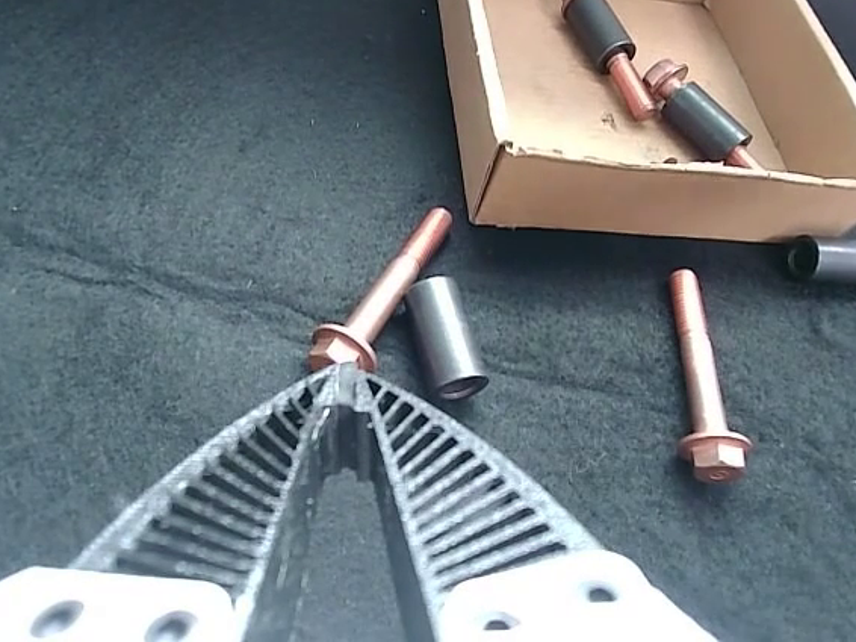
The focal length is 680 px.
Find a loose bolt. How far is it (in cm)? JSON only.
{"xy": [386, 292], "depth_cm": 23.1}
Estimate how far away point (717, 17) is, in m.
0.398
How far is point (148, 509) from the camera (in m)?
0.090
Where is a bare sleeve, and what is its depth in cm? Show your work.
Pixel: (446, 336)
Edges: (422, 278), (463, 397)
Apparent span = sqrt((463 - 422)^2 + (397 - 278)^2) = 126 px
Real span ≈ 4.3 cm
Distance from the camera = focal length * real span / apparent span = 680 * 4.3 / 126 = 23.2 cm
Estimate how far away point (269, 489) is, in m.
0.099
